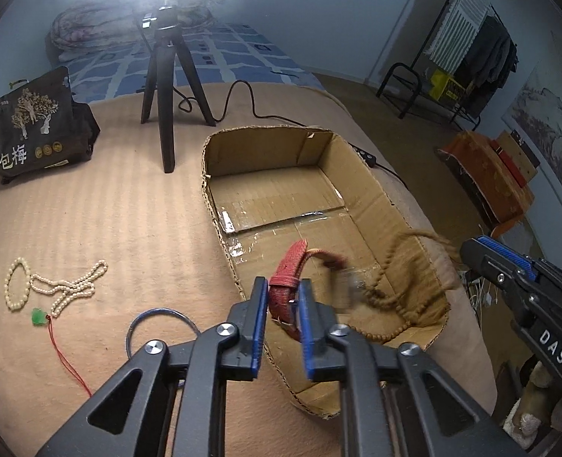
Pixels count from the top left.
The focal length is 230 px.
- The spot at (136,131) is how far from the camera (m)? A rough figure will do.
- Seen from the camera, the spot at (136,131) lies at a depth of 0.28 m.
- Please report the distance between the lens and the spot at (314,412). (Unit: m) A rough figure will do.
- The depth of the spot at (314,412) is 0.11 m.
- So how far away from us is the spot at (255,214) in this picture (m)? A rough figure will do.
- Measured from the camera, the spot at (255,214) is 0.24 m away.
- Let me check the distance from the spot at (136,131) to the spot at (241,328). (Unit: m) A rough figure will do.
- The straight-line distance between the spot at (136,131) and the spot at (241,328) is 0.34 m.
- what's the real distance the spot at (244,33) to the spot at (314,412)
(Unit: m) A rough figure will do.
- The distance from the spot at (244,33) to the spot at (314,412) is 1.28 m.
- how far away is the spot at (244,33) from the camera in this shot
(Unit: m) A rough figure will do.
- The range from the camera to the spot at (244,33) is 0.82 m.
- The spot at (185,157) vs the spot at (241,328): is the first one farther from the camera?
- yes
